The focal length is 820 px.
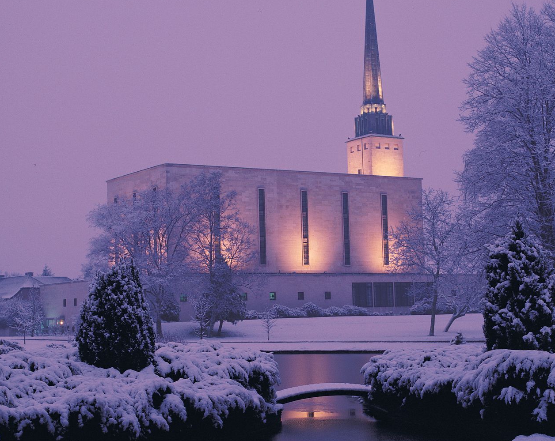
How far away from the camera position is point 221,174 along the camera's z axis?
196 ft

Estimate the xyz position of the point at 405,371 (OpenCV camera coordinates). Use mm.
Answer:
(2379, 2790, 15185)

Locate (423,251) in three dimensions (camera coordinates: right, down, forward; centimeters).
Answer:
(856, 182, 4797)

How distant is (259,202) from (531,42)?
48.2 meters

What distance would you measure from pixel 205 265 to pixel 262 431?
143 feet

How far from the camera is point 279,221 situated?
79.9 m

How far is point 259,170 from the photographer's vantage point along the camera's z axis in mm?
78465

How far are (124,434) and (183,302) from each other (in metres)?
56.3

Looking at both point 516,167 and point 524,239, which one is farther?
point 516,167

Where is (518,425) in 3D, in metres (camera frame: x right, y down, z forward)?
(3.49, 2.98, 11.89)

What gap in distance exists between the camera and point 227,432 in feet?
42.5

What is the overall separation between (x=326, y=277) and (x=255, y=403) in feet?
215

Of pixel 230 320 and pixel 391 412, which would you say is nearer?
pixel 391 412

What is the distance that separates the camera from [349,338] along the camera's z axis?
4487 cm

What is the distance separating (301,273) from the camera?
76.5m

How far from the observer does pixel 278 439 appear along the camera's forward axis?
13.3 meters

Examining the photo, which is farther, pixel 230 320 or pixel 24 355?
pixel 230 320

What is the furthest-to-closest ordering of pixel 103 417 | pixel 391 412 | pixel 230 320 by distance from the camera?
pixel 230 320, pixel 391 412, pixel 103 417

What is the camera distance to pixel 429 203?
49789 millimetres

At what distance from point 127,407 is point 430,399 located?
5515 millimetres

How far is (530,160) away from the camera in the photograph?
1207 inches

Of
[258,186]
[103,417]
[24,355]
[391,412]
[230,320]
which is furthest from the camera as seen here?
[258,186]

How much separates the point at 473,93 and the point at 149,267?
26005mm
